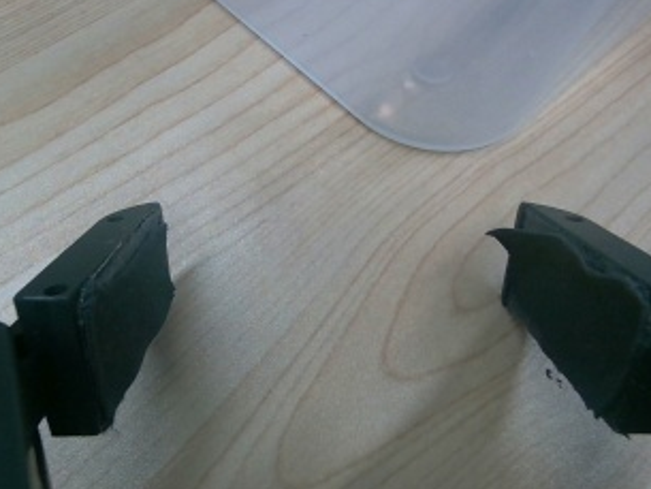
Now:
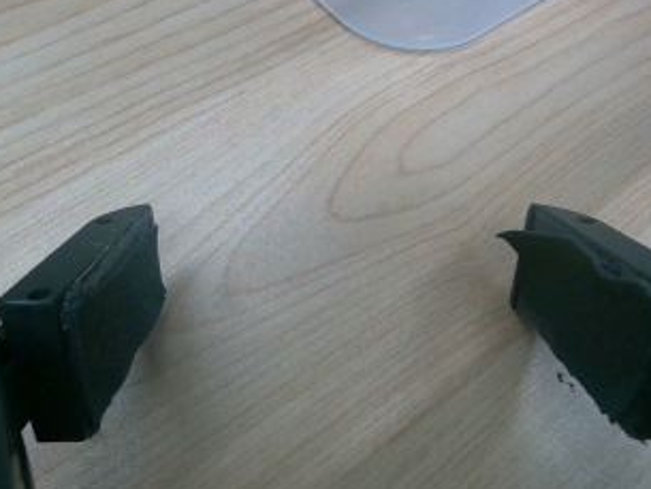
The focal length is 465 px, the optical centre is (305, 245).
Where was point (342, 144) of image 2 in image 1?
[386, 279]
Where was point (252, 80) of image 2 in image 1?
[272, 204]
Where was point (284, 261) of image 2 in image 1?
[342, 441]
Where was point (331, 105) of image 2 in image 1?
[367, 230]
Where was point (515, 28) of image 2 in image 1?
[552, 115]
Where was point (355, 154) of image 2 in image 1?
[402, 291]
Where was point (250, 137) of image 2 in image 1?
[280, 280]
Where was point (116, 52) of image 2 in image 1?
[110, 180]
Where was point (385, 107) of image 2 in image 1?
[427, 227]
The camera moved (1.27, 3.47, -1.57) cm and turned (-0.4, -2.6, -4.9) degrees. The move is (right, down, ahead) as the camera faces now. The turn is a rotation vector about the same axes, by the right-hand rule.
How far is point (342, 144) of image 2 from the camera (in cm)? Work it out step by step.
Match in image 1: (386, 279)
Lens distortion: small
With the camera's turn undone = (386, 279) rotated by (0.4, 2.6, 4.9) degrees = (405, 284)
Parallax in y = 284 - 144 = 140 px
Pixels from centre = 284 - 245 = 39 px
Depth = (focal length · move down - pixels from centre · move ahead) / parallax = (465 · 3.47 - 39 · (-1.57)) / 140 = (1613.55 - (-61.23)) / 140 = 1674.78 / 140 = 12.0 cm
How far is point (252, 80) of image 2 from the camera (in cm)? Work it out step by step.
Match in image 1: (272, 204)
Lens distortion: small
With the camera's turn undone = (272, 204) rotated by (0.4, 2.6, 4.9) degrees = (297, 199)
Parallax in y = 199 - 80 = 119 px
Pixels from centre = 199 - 245 = -46 px
Depth = (focal length · move down - pixels from centre · move ahead) / parallax = (465 · 3.47 - (-46) · (-1.57)) / 119 = (1613.55 - 72.22) / 119 = 1541.33 / 119 = 13.0 cm
